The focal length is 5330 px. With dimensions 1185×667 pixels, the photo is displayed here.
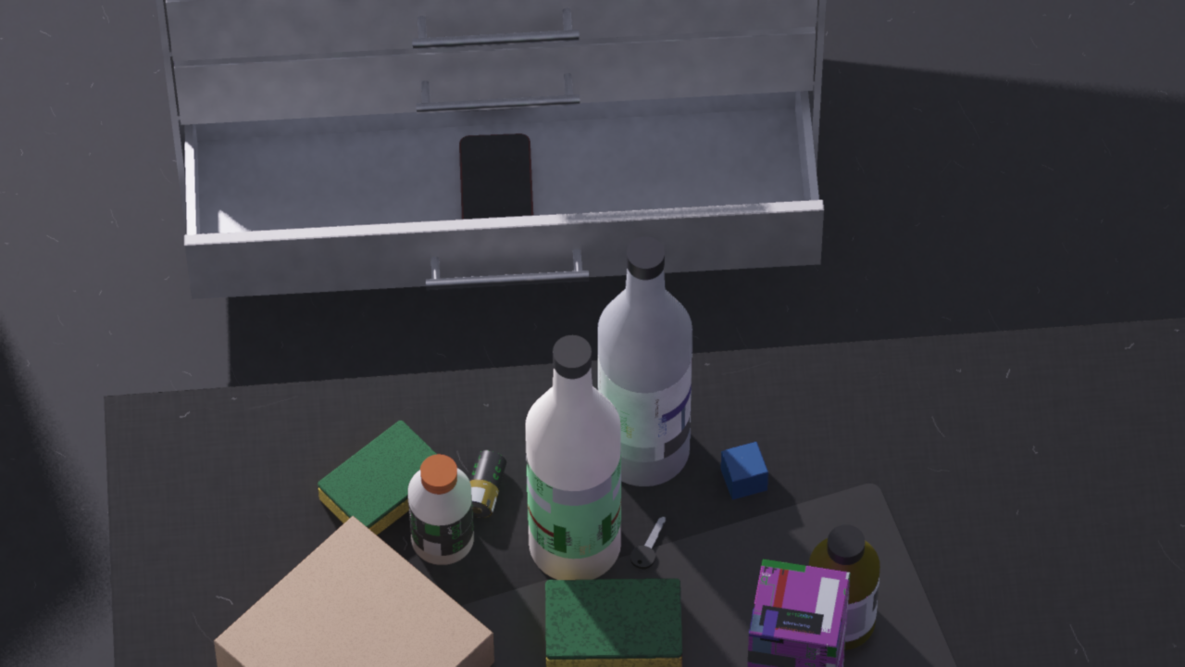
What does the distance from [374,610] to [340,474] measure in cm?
14.8

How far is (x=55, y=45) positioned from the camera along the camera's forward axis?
18.373 feet

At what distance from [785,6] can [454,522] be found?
0.995 meters

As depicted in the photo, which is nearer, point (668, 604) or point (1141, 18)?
point (668, 604)

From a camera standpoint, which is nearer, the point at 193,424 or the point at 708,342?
the point at 193,424

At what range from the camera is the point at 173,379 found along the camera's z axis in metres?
5.383

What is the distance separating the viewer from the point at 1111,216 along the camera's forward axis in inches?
215.80

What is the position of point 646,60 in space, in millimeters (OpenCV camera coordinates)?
(53, -267, 5226)

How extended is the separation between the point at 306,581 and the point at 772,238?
106.6cm

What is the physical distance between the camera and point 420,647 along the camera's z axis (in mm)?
4294

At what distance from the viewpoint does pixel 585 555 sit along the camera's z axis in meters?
4.346

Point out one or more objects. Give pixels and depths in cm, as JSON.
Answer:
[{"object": "battery", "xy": [486, 482], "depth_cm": 440.5}, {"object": "bottle", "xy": [441, 511], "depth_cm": 432.5}]

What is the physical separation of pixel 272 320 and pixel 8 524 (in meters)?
0.349

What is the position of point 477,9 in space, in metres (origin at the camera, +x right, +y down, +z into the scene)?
(-0.111, -0.312, 5.135)

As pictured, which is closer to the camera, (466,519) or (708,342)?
(466,519)

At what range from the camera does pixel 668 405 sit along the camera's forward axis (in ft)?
14.207

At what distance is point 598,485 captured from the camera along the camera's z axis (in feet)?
13.975

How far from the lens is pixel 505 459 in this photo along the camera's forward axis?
4425 mm
